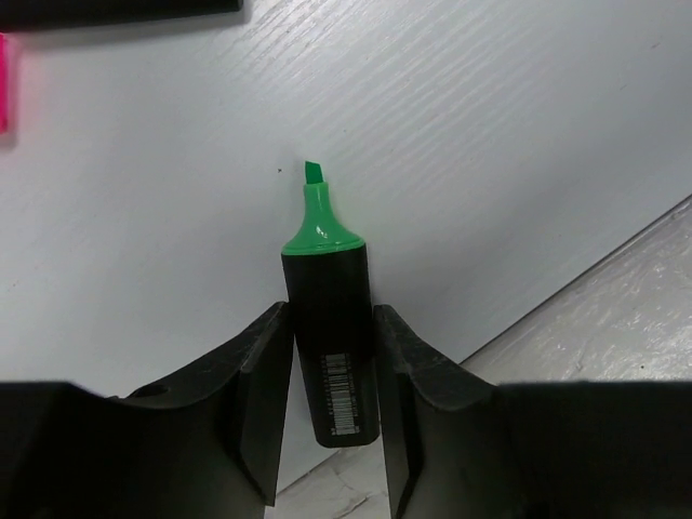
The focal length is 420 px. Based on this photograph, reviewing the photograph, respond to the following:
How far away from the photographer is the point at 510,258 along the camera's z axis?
14.6 centimetres

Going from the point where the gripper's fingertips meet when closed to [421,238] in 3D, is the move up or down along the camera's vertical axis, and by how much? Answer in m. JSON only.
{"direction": "up", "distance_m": 0.025}

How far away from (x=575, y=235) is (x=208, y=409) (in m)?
0.131

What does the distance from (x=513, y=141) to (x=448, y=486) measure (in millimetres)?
118

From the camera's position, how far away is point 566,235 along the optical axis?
0.143 m

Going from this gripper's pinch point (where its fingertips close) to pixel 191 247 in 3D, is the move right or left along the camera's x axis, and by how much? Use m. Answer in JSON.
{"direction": "left", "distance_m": 0.049}

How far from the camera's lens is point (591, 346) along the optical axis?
15.1 centimetres

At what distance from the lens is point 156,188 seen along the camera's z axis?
142 millimetres

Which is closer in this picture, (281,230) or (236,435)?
(236,435)

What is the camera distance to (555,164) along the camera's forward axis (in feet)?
0.454

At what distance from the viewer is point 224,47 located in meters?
0.132

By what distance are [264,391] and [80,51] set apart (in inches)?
4.82

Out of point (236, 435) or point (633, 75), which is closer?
point (236, 435)

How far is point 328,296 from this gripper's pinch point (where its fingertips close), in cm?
1.7

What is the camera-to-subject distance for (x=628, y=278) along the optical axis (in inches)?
5.74

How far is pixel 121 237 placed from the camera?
0.146 meters

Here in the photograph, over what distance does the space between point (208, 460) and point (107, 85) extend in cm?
12.7

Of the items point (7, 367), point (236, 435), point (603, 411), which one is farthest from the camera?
point (7, 367)

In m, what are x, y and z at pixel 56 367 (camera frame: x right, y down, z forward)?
(-0.110, 0.038, 0.158)

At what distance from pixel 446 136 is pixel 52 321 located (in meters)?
0.154

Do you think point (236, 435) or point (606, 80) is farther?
point (606, 80)

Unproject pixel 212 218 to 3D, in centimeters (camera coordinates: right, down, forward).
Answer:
(-4.7, -1.6, 14.4)

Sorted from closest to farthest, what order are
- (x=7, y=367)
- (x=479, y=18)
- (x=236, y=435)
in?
(x=236, y=435) → (x=479, y=18) → (x=7, y=367)

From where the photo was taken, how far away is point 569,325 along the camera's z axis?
0.150 meters

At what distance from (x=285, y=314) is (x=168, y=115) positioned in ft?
0.247

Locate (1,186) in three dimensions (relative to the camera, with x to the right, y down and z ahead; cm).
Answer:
(-11.8, -2.7, 14.3)

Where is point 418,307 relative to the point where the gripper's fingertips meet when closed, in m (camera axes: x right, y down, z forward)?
(0.031, -0.001, 0.001)
